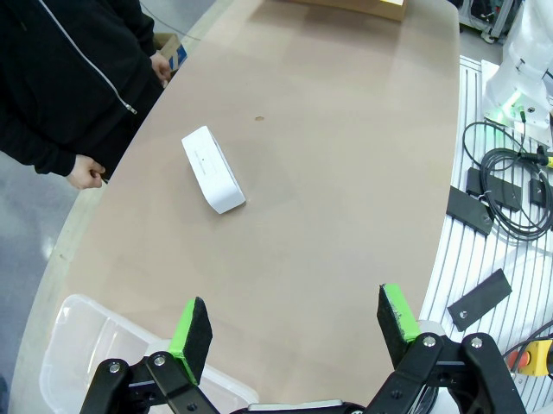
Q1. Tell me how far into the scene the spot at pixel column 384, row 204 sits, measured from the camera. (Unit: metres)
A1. 0.473 m

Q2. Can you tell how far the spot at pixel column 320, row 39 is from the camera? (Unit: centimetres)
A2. 61.4 cm

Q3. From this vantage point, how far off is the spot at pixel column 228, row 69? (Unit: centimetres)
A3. 61.4 cm

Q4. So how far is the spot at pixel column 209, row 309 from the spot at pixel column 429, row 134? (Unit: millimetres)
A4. 477 mm

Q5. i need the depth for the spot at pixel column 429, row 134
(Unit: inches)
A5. 19.8 in

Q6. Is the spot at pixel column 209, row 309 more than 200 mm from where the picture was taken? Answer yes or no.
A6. yes

